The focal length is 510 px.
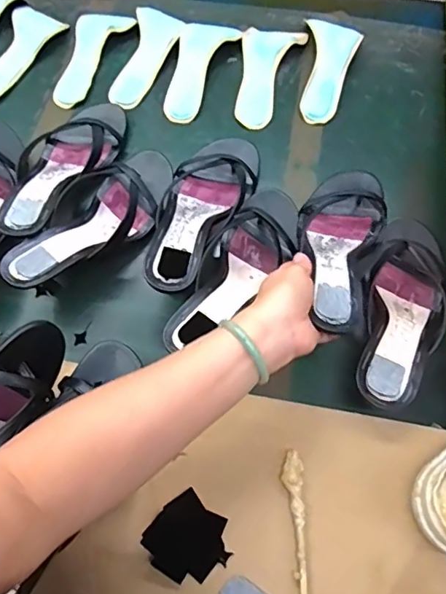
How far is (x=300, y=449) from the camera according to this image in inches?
18.31

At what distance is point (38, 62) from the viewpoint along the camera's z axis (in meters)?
0.731

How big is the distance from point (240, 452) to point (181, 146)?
390 mm

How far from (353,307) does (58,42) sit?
588 mm

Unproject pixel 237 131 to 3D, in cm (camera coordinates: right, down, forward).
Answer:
(1.9, -21.5, 66.3)

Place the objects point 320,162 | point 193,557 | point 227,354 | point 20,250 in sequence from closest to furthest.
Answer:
point 227,354
point 193,557
point 20,250
point 320,162

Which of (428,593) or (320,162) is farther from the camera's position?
(320,162)

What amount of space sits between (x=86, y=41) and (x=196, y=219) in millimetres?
366

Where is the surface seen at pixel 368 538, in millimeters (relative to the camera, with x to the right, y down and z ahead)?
(123, 204, 436)

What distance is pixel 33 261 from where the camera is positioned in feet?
1.761

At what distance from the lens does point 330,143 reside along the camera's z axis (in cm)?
66.4

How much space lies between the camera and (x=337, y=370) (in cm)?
54.8

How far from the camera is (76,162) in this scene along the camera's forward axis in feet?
2.111

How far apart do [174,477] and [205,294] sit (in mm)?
175

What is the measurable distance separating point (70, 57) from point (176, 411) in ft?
1.940

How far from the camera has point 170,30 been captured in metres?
0.725

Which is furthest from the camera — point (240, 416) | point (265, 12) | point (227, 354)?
point (265, 12)

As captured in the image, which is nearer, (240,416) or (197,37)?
(240,416)

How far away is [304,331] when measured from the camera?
416 mm

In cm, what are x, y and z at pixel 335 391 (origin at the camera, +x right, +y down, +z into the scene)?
(11.8, 9.9, 53.9)

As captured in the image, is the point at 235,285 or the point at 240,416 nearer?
the point at 240,416

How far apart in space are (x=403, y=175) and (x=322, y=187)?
136 millimetres

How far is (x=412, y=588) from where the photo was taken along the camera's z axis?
42.6cm
